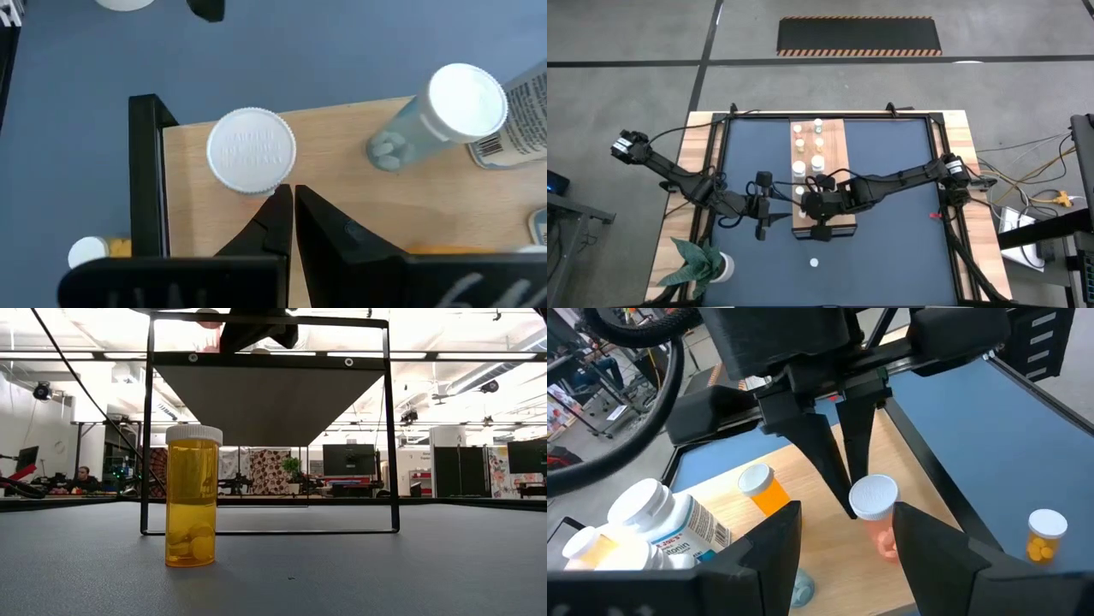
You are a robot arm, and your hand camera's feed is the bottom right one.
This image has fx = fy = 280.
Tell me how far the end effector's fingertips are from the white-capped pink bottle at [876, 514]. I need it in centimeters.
3.2
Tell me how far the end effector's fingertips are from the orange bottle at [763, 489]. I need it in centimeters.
9.7
